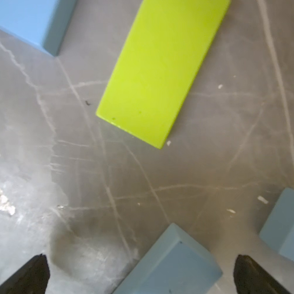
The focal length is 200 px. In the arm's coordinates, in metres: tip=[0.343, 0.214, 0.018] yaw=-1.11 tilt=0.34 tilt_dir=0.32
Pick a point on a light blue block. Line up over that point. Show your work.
Light blue block: pixel (164, 278)
Where the gripper would land: (138, 264)
Offset right in the image ≈ 0.012 m
Offset up in the image ≈ -0.003 m
Image right, in the arm's axes = (cos(yaw), sin(yaw)) = (cos(-1.11), sin(-1.11)) = (0.445, -0.896)
Image up, in the arm's axes = (-sin(yaw), cos(yaw)) = (0.896, 0.445)
Move = offset right × image right + offset up × image up = 0.012 × (0.445, -0.896) + (-0.003) × (0.896, 0.445) = (0.003, -0.012) m
New position = tip + move = (0.343, 0.214) + (0.003, -0.012) = (0.346, 0.202) m
Distance to move = √(0.003² + (-0.012)²) = 0.012 m
Lined up before moving (within 0.02 m)? 0.012 < 0.02, so yes
